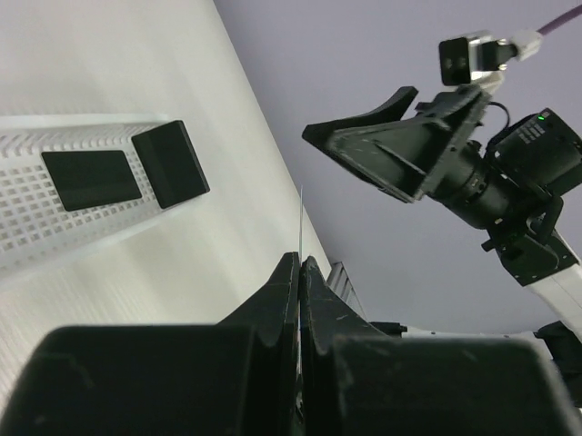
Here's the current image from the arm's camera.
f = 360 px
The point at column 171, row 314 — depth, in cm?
36.1cm

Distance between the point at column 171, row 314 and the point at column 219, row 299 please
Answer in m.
0.080m

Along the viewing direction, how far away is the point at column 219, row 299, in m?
0.434m

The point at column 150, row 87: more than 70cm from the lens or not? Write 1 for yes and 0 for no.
0

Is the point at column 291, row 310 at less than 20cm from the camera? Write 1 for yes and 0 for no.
1

